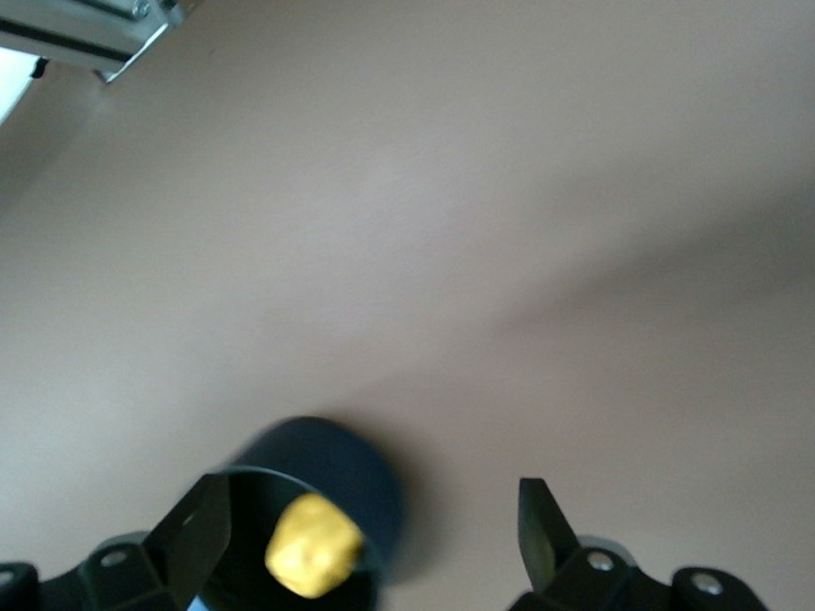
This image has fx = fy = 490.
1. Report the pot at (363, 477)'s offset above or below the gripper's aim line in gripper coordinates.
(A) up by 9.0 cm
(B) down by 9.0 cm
(B) down by 9.0 cm
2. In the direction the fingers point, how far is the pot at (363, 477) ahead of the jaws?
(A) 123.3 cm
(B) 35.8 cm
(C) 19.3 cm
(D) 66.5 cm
(C) 19.3 cm
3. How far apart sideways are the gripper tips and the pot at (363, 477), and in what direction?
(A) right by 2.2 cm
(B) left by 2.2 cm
(B) left by 2.2 cm
